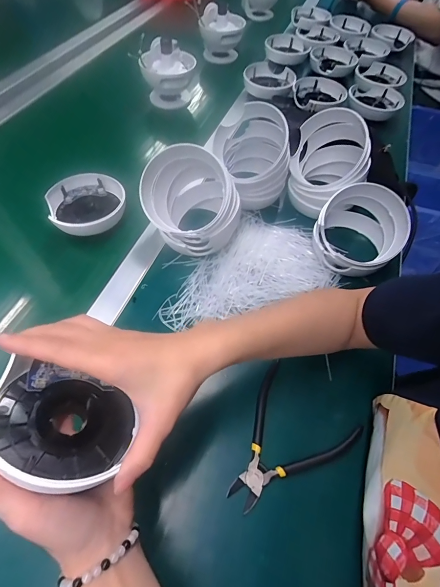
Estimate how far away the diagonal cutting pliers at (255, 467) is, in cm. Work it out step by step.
Edges: (278, 360), (244, 514)
True size across the line of sight ≈ 17.1 cm
Size in the image = sqrt((278 - 244)^2 + (514 - 360)^2) = 158 px
Focal length ≈ 320 px
Distance from the camera = focal length * true size / size in the image = 320 * 17.1 / 158 = 34.6 cm
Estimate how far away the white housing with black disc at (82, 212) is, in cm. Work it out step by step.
Edges: (44, 199), (125, 199)
True size across the line of sight ≈ 12.7 cm
Size in the image = 125 - 44 = 81 px
Distance from the camera = focal length * true size / size in the image = 320 * 12.7 / 81 = 50.2 cm
